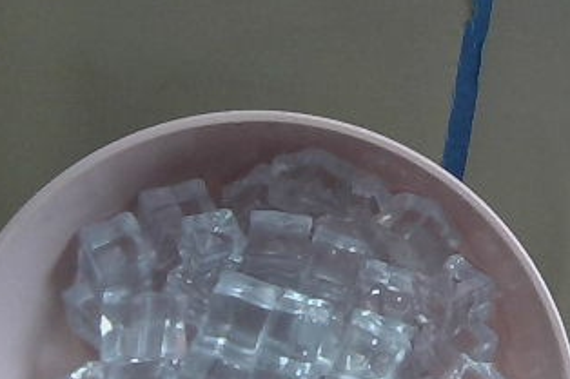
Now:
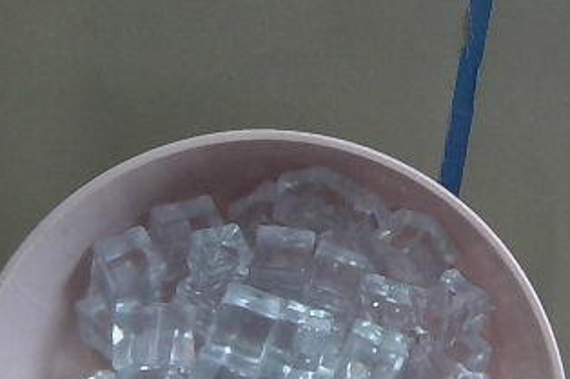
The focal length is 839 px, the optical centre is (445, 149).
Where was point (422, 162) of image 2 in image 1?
[423, 143]
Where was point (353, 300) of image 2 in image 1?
[352, 288]
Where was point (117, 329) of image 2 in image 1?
[105, 319]
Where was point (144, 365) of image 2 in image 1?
[134, 357]
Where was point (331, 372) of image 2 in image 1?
[330, 363]
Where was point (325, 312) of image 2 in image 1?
[324, 301]
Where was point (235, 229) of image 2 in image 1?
[227, 214]
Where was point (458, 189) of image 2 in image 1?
[462, 171]
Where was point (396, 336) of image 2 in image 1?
[397, 326]
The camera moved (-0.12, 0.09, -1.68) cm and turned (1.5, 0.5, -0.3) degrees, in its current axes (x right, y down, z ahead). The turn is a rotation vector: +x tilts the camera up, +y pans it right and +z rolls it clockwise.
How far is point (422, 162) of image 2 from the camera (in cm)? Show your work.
In image 1: (423, 143)
Lens distortion: small
Without the rotation = (423, 143) rotated by (-1.5, -0.5, 0.3) degrees = (416, 165)
Disparity in x = 416 - 422 = -6 px, too small to triangulate
Depth by eye: about 37.4 cm
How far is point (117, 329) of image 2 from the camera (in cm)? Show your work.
In image 1: (105, 319)
Lens distortion: small
Without the rotation = (105, 319) rotated by (-1.5, -0.5, 0.3) degrees = (94, 341)
Disparity in x = 94 - 117 = -23 px
Pixels from centre = 94 - 445 = -351 px
Depth = (focal length * move right - pixels from centre * move ahead) / disparity = (839 * (-0.12) - (-351) * (-1.68)) / (-23) = (-100.68 - 589.68) / (-23) = -690.36 / (-23) = 30.0 cm
